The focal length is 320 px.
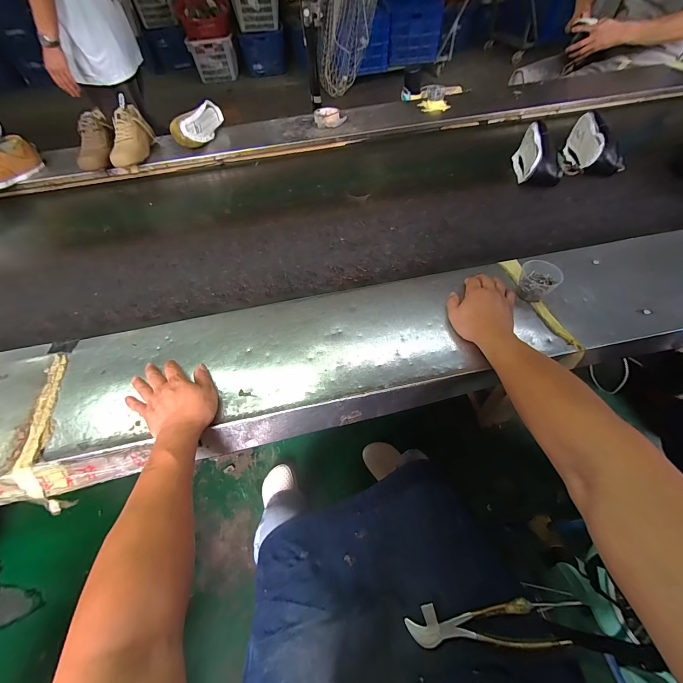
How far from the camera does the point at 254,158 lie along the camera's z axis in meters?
1.032

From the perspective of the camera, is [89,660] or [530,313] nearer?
[89,660]

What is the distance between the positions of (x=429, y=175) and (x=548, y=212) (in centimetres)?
32.6

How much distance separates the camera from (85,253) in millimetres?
785

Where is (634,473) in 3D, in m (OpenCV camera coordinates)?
(0.237, 0.106, 0.260)

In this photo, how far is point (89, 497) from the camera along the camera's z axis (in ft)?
3.588

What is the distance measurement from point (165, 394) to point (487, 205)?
0.842 m

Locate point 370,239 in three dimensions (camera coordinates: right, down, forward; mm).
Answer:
(70, -241, 759)

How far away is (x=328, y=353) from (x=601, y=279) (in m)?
0.516

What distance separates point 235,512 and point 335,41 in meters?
1.550

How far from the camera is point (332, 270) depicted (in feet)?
2.309

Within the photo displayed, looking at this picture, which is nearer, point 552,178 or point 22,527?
point 552,178

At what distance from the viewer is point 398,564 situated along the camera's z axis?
20.30 inches

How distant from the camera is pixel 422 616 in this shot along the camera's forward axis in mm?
454

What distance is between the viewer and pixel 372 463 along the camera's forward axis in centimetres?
106.3

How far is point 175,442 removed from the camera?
0.394 m

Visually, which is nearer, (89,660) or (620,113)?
(89,660)

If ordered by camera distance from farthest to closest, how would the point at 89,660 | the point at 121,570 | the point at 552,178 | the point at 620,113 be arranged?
the point at 620,113 > the point at 552,178 > the point at 121,570 > the point at 89,660

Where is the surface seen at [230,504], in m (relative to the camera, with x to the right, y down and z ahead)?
(-0.362, 0.533, 1.049)

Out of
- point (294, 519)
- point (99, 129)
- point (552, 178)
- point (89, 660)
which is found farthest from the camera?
point (99, 129)

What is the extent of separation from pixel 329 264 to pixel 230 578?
0.937 meters

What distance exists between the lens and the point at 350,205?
85.4 centimetres

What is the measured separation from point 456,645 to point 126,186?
138.9 cm
